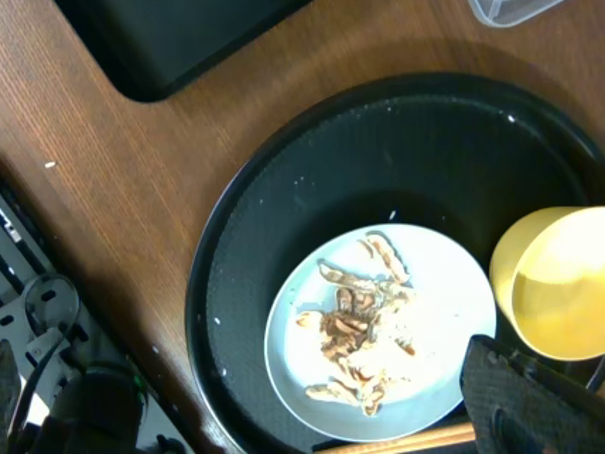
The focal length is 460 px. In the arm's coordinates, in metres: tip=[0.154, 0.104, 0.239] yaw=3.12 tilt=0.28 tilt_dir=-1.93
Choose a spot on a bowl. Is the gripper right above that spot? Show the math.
Bowl: at (580, 260)
Where the gripper would land: (212, 180)
Error right in the picture ~ 0.296 m
Error up in the picture ~ -0.065 m
Picture right, in the arm's axes = (cos(yaw), sin(yaw)) = (cos(3.12), sin(3.12)) = (-1.000, 0.022)
Picture up, in the arm's axes = (-sin(yaw), cos(yaw)) = (-0.022, -1.000)
Move = error right * picture right + error up * picture up = 0.296 * (-1.000, 0.022) + (-0.065) * (-0.022, -1.000) = (-0.295, 0.072) m
Target = tip + move = (0.154, 0.104) + (-0.295, 0.072) = (-0.141, 0.176) m
Distance to move = sqrt((-0.295)**2 + 0.072**2) = 0.304 m
Lined up (within 0.02 m)? 0.304 >= 0.02, so no
